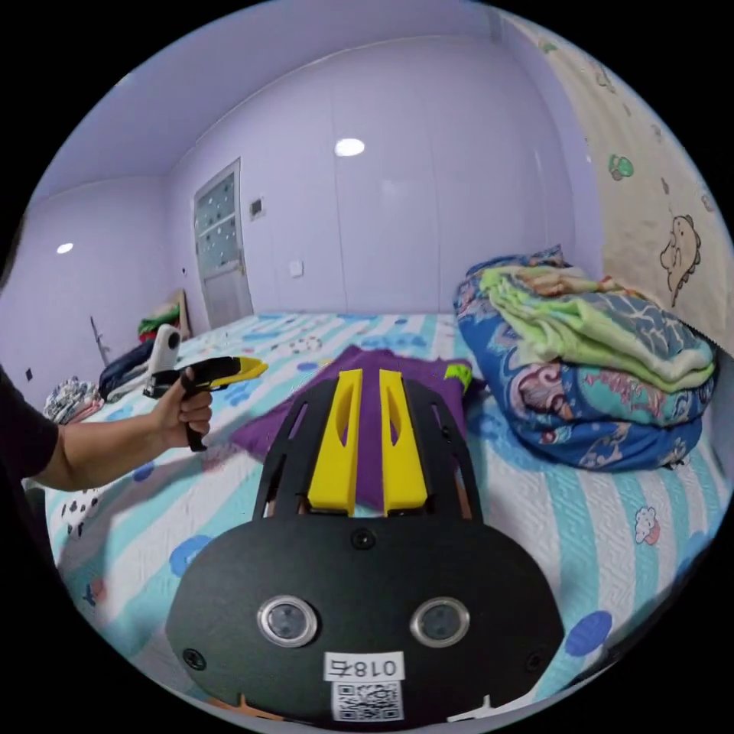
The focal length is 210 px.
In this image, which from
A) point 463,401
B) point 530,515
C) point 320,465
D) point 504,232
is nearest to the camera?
point 320,465

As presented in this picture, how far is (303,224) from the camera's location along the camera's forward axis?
1191mm

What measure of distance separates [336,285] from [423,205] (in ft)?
2.348

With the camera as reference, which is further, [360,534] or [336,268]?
[336,268]

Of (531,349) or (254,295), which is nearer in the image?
(531,349)

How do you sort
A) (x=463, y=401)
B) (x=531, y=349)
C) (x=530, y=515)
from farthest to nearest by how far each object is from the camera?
(x=463, y=401)
(x=531, y=349)
(x=530, y=515)

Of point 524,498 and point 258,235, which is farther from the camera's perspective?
point 258,235

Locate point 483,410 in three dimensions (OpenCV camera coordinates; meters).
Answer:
(0.222, 0.071, 0.385)

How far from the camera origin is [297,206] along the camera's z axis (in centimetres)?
114.3

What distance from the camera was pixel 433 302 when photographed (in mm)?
1144

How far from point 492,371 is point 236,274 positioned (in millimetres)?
2100

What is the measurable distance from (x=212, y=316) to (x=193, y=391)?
2.418 metres

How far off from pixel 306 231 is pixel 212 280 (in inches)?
53.62

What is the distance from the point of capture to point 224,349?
2.855ft

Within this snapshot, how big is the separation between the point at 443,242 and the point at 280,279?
1160mm

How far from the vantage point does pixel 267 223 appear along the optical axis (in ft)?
4.182

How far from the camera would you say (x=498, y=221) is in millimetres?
833

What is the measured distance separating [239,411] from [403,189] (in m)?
1.283

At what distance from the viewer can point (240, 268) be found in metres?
1.556

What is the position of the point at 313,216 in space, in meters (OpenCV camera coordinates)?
(-0.366, -1.012, 1.144)

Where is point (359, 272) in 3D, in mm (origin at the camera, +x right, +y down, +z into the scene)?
(-66, -609, 1213)

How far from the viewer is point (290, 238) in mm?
1264

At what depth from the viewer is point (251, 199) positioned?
1.226 metres
